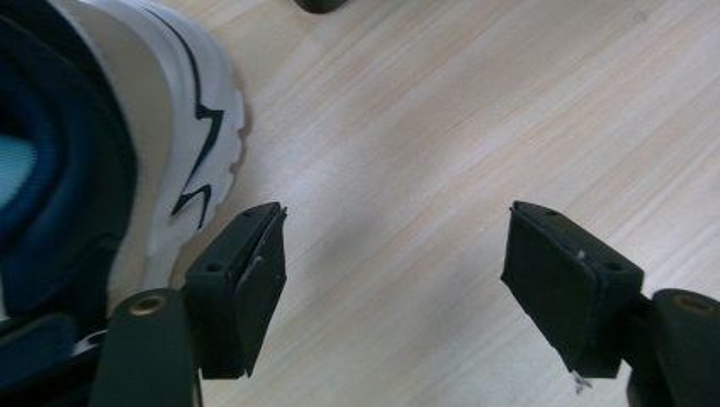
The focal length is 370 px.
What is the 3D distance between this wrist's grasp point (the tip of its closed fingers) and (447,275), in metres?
0.057

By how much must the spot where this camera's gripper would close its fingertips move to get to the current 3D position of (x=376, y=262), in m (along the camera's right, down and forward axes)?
(-0.003, 0.017, 0.043)

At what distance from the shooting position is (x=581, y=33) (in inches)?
6.51

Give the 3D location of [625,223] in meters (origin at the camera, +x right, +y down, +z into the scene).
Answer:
(0.117, 0.009, 0.161)

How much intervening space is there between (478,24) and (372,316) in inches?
5.37

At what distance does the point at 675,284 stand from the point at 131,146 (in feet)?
0.705

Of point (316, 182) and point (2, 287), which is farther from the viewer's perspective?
point (316, 182)

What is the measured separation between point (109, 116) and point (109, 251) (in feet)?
0.120

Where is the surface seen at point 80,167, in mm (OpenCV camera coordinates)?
(-66, -9, 86)

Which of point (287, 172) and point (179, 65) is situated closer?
point (179, 65)

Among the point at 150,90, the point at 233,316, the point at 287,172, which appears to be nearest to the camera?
the point at 233,316

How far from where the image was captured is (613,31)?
166mm

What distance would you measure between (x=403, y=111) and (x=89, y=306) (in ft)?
0.420

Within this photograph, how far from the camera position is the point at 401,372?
0.155 metres

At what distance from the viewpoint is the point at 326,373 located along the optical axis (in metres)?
0.154

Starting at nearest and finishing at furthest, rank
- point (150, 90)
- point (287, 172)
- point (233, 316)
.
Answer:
point (233, 316) < point (150, 90) < point (287, 172)

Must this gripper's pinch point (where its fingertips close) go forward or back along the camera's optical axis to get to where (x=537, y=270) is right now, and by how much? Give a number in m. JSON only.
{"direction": "back", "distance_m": 0.030}

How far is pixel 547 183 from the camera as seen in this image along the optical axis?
0.528 ft

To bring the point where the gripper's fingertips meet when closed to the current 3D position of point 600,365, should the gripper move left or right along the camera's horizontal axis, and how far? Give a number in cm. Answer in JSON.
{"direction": "right", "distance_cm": 3.5}

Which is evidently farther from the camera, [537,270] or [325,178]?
[325,178]

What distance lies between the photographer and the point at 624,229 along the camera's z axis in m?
0.161

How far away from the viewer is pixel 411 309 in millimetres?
156

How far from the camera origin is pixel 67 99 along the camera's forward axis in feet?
0.270

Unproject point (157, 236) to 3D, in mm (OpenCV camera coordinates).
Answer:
(-66, 11, 119)

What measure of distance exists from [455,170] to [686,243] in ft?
0.353

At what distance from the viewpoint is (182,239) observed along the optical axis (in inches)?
5.39

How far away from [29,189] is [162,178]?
3.6cm
